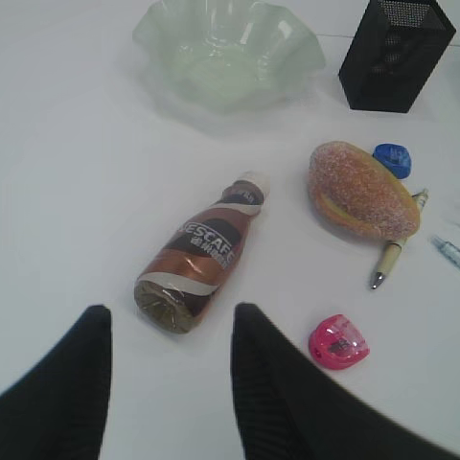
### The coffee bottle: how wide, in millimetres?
About 55 mm.

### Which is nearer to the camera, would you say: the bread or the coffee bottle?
I'd say the coffee bottle.

